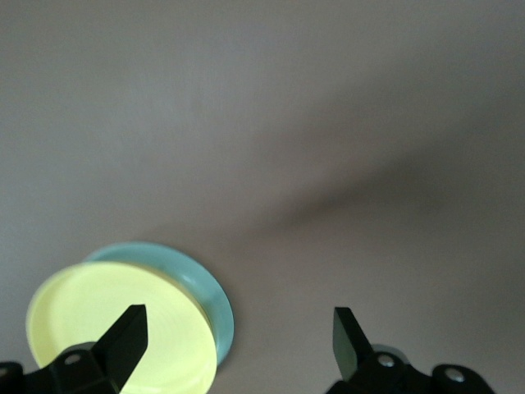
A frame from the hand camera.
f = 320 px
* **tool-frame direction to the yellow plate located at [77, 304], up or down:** down
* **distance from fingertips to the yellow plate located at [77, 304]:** 23.7 cm
